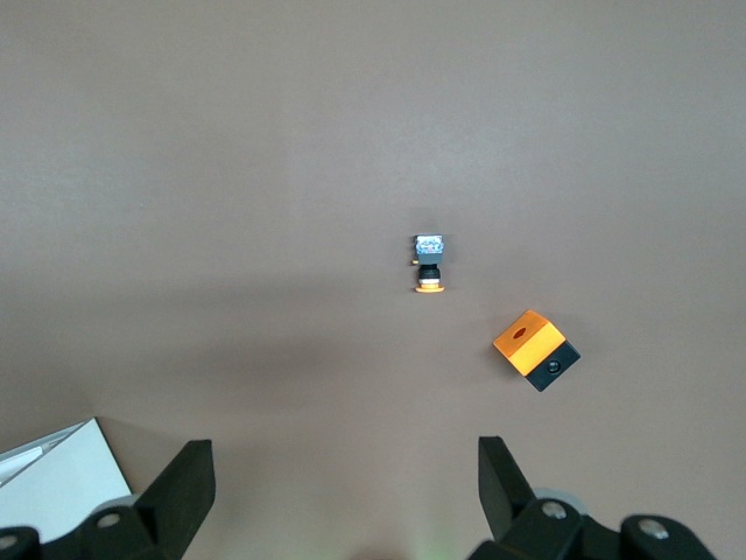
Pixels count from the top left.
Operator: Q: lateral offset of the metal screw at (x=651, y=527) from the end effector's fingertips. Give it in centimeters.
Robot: Right 6.8 centimeters.
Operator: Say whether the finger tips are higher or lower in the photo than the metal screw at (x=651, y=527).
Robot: Higher.
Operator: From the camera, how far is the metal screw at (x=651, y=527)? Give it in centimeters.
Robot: 9.5 centimeters.
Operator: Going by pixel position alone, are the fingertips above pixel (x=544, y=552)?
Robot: Yes.
